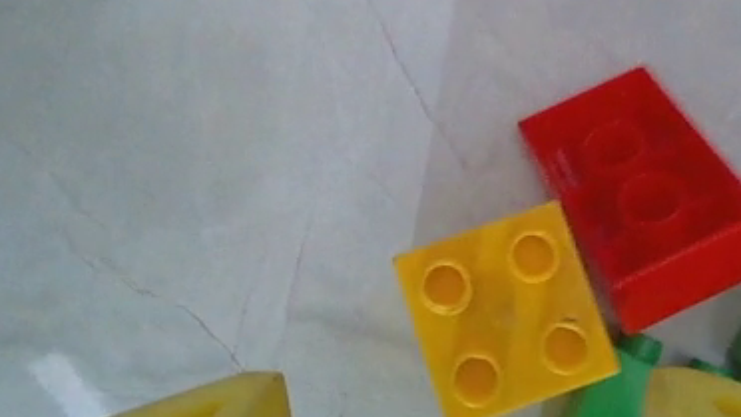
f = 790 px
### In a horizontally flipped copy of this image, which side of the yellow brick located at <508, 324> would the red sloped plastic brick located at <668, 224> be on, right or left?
left

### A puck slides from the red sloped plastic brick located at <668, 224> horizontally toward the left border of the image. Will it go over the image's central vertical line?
yes

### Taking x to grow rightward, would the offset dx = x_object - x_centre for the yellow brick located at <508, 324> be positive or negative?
positive

